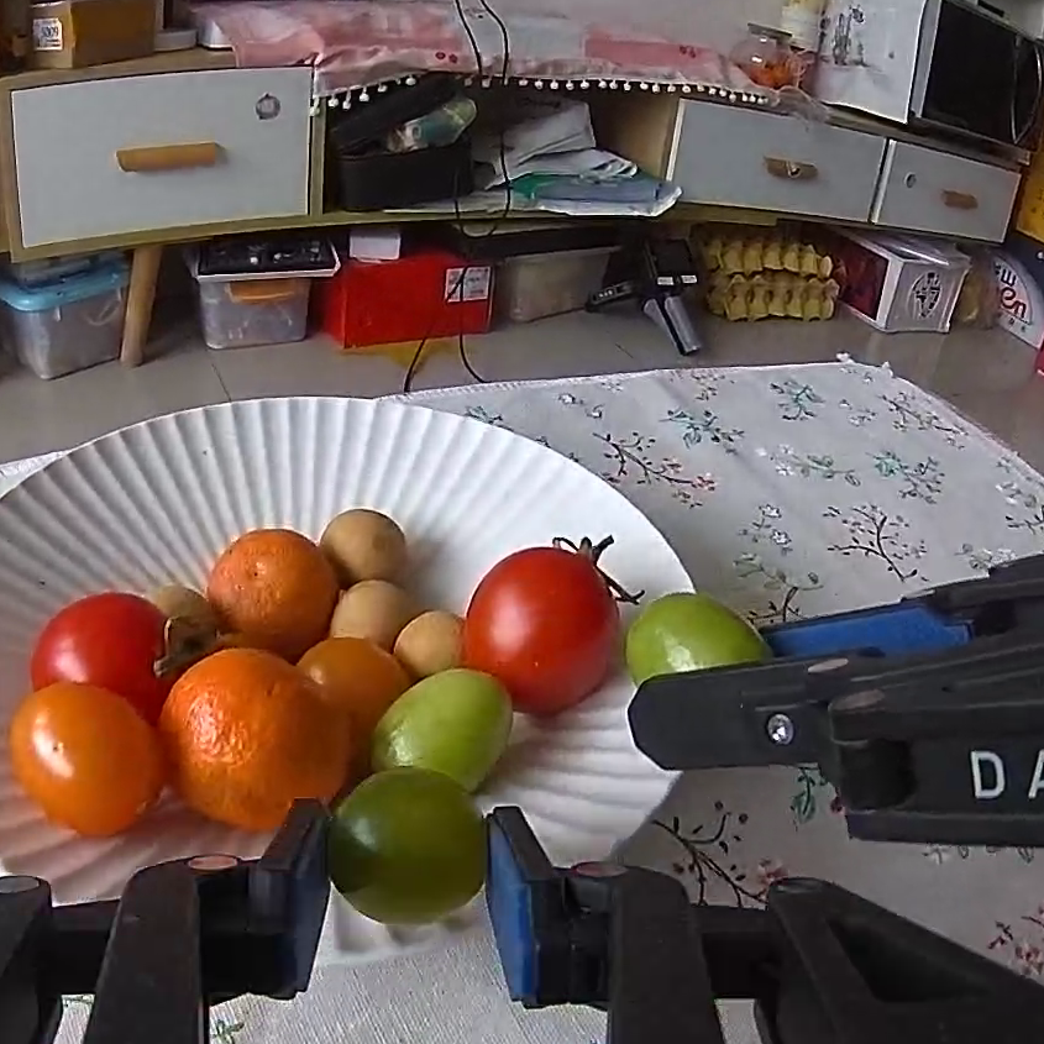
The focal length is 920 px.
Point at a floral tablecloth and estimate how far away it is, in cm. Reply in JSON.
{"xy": [864, 487], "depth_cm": 38.8}
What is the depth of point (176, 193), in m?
1.002
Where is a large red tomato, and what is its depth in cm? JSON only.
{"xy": [540, 629], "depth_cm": 21.4}
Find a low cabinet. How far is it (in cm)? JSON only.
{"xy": [161, 153], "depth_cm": 95.5}
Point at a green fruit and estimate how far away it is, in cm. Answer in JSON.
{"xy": [408, 848], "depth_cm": 14.8}
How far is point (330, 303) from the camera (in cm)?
121.1
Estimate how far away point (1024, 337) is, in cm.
164.7
